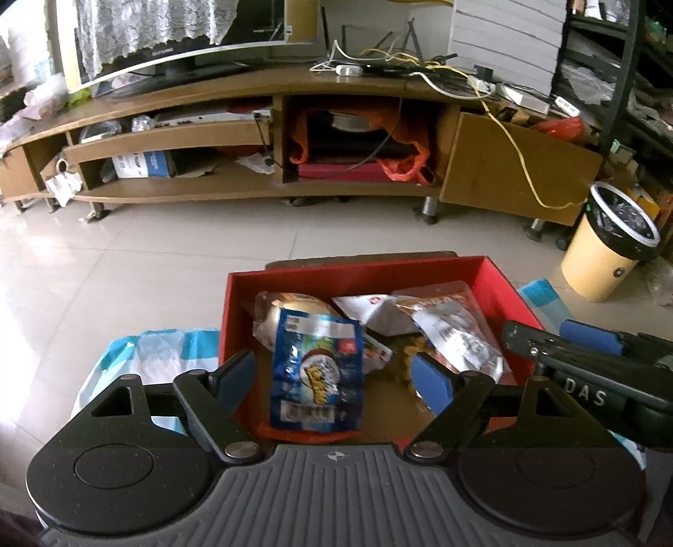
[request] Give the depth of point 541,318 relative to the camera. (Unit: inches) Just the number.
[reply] 13.6
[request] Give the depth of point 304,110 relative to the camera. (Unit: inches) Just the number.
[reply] 25.8
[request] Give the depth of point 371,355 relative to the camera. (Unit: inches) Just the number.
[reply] 10.3
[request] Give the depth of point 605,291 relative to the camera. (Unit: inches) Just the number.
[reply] 25.9
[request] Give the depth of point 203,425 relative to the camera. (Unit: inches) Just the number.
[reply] 2.7
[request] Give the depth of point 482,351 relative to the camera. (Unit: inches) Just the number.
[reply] 8.9
